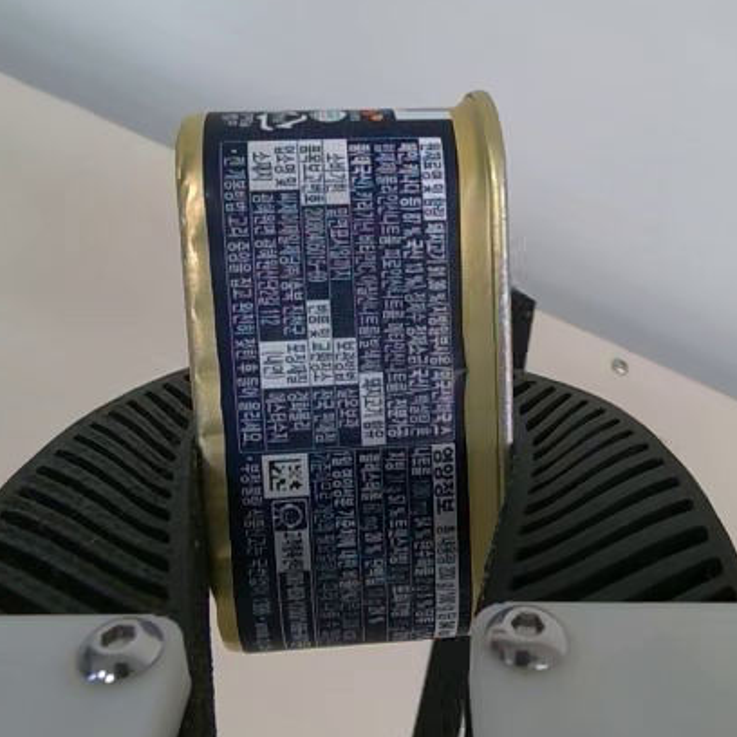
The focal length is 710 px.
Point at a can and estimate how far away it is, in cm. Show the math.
Pixel: (345, 232)
Edges: (336, 111), (373, 641)
Size in pixels = √((373 - 336)² + (641 - 111)²) = 531 px
Actual size ≈ 7.7 cm
Depth = focal length × actual size / size in pixels = 710 × 7.7 / 531 = 10.3 cm
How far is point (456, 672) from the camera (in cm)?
37.0
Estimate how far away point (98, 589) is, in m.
0.074
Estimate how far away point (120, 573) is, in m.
0.078
